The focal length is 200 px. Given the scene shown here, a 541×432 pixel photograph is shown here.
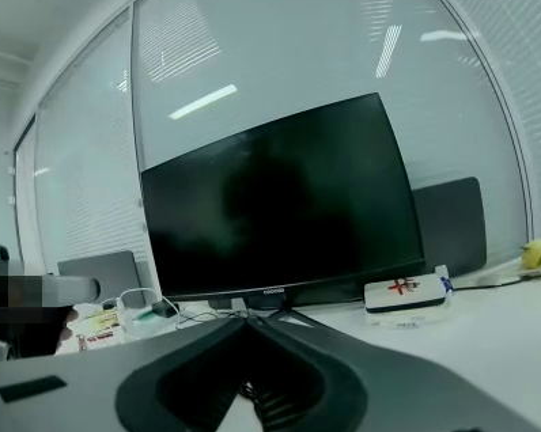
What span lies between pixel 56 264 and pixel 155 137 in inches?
46.36

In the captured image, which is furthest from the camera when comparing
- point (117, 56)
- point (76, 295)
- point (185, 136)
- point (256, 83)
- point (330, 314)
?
point (117, 56)

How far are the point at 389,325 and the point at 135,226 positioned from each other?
0.858m

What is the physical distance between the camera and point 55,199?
0.899 meters

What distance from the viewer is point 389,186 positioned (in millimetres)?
376

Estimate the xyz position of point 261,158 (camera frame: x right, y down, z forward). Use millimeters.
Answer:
(-17, -122, 426)

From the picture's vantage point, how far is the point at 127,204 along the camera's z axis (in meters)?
0.710

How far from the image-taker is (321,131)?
0.401 meters

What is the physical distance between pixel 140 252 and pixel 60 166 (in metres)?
0.926

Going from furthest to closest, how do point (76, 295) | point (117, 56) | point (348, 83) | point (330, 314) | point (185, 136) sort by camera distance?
point (117, 56), point (185, 136), point (348, 83), point (330, 314), point (76, 295)

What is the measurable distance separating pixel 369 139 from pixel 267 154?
0.208 meters

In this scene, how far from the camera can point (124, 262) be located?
68.3 centimetres

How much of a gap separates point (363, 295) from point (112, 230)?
3.158ft

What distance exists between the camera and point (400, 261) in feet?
1.219

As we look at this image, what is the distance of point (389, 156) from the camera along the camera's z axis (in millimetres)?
375

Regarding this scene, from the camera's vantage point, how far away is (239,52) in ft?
1.939

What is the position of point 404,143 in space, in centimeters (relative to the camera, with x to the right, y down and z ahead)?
(36.0, -19.1, 49.4)

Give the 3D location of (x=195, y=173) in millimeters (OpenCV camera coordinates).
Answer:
(-176, -102, 459)

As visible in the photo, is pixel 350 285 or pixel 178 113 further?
pixel 178 113

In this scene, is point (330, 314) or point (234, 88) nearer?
point (330, 314)

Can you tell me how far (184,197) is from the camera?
0.465 m

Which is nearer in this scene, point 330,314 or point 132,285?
point 330,314

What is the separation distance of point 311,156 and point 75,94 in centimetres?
151.5
